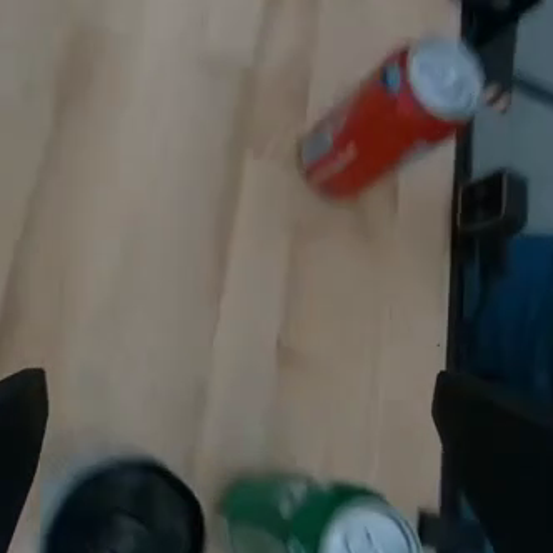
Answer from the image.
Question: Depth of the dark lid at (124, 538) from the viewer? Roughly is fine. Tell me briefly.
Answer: It's 18 centimetres away.

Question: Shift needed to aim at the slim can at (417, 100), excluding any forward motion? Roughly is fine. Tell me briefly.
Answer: 11 centimetres right and 6 centimetres up.

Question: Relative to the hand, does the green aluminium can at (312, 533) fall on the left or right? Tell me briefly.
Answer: That's right.

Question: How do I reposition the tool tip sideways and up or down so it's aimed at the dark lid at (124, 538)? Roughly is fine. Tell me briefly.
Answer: Needs 4 centimetres left and 8 centimetres down to point at the dark lid at (124, 538).

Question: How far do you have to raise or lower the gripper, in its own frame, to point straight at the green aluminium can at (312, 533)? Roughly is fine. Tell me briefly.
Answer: Offset is 12 centimetres down.

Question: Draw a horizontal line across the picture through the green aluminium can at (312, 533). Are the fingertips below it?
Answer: No.

